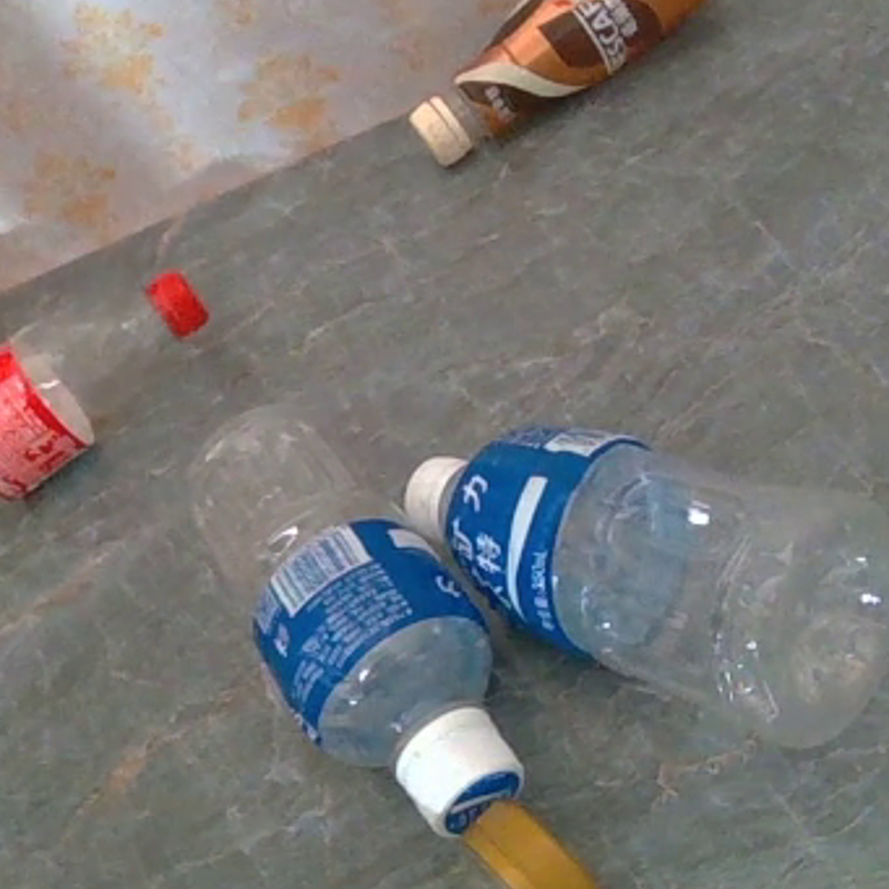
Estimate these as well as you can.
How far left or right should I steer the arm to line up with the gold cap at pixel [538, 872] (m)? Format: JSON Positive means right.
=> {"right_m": 0.037}
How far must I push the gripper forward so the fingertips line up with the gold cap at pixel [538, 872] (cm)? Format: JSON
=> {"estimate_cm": 12.0}
